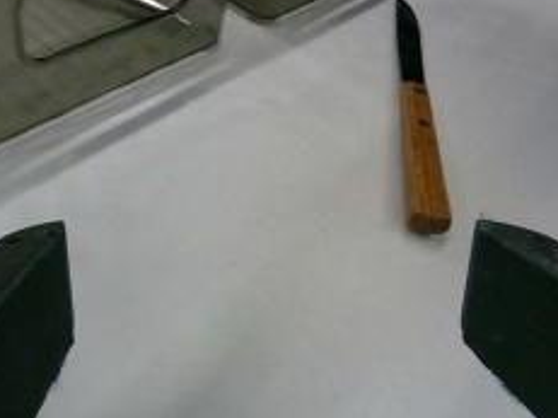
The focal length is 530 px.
closest between the point at (x=59, y=399) and the point at (x=117, y=213) = point at (x=59, y=399)
the point at (x=455, y=409) depth estimate (mm) = 172
direct distance the point at (x=117, y=213)–the point at (x=556, y=201) (mm) = 197
the point at (x=556, y=201) range from camera (mm) = 253
camera range to the point at (x=399, y=153) (mm) = 250
true distance the point at (x=399, y=153) to the point at (x=59, y=399) (mm) = 178
deeper object, the point at (x=286, y=402) vs the point at (x=27, y=163) = point at (x=27, y=163)
